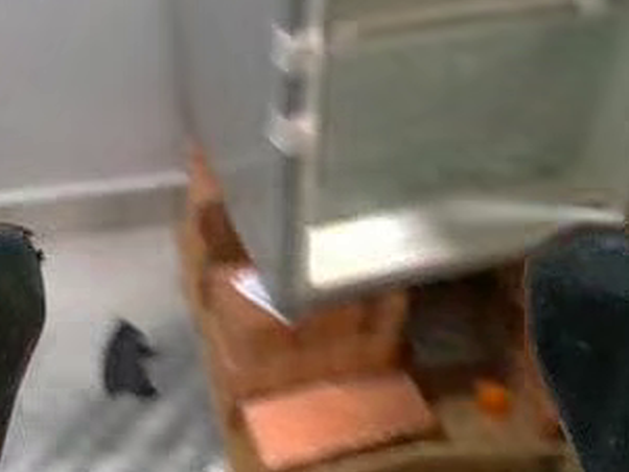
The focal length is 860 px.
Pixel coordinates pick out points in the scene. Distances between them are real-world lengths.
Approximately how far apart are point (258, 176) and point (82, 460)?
407 mm

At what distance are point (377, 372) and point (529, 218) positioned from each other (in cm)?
25.2

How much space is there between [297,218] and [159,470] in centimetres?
37.0

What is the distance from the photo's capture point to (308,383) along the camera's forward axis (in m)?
1.011

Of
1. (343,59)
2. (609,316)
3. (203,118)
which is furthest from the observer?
(203,118)

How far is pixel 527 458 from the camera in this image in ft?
3.256

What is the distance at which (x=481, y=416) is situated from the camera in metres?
1.061

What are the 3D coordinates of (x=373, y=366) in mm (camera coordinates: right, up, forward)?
(68, -157, 1033)

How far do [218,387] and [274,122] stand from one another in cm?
38.9

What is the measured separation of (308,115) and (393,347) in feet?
1.239

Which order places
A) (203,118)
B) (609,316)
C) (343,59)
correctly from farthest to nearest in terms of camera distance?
(203,118)
(343,59)
(609,316)

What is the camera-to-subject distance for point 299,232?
0.838 m

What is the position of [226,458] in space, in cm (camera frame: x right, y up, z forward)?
(-10.4, -26.1, 99.8)

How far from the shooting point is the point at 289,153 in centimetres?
77.1

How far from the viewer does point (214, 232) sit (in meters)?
1.089

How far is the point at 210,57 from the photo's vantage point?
953 mm

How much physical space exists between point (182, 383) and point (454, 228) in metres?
0.392

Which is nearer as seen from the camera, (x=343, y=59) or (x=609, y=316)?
(x=609, y=316)

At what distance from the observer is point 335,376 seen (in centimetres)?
101.9

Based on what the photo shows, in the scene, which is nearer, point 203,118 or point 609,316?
point 609,316

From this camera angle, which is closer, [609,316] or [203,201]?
[609,316]

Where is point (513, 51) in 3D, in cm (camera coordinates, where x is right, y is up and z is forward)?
(20.6, 19.3, 91.1)

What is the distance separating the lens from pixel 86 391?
106.3cm
